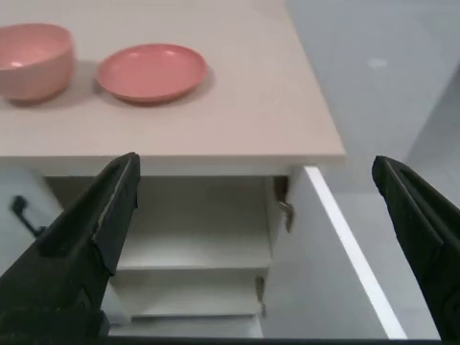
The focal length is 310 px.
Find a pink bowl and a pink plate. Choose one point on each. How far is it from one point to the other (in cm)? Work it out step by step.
Pink bowl: pixel (16, 57), depth ~ 49.7 cm
Pink plate: pixel (150, 73), depth ~ 55.1 cm
Difference in the image plane ~ 20.0 cm
Depth difference = 55.1 - 49.7 = 5.4 cm
Total distance = sqrt(difference in the image plane**2 + depth difference**2) = sqrt(20.0**2 + 5.4**2) = 20.7 cm
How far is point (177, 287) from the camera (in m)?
0.950
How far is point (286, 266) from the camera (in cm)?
60.7
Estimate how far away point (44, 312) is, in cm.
6.2
